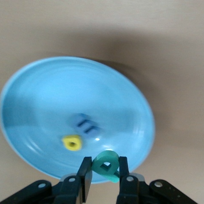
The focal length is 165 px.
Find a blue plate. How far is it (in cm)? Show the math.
Location: (42, 98)
Edge pixels: (0, 123), (150, 108)
Size in the image = sqrt((150 - 0)**2 + (123 - 108)**2) = 151 px
Actual size ~ 18.9 cm
Depth = focal length * actual size / size in the image = 165 * 18.9 / 151 = 20.7 cm
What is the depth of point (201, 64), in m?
0.192
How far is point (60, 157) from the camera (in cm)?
25.6
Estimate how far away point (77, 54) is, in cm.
19.3
